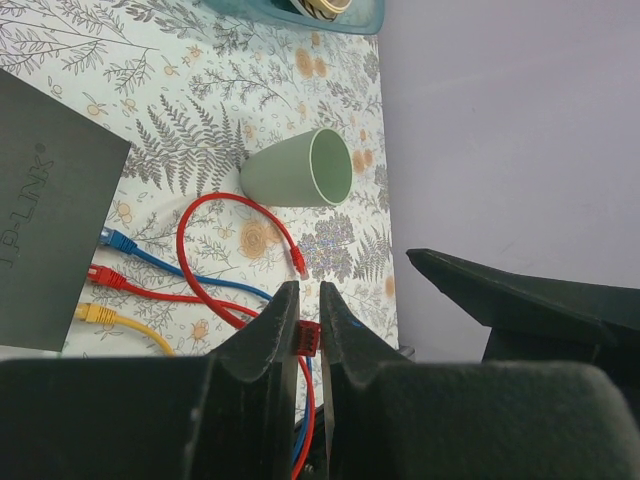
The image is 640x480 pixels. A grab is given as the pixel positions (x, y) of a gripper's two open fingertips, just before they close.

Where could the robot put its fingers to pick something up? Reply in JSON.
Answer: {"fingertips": [[300, 126], [316, 214]]}

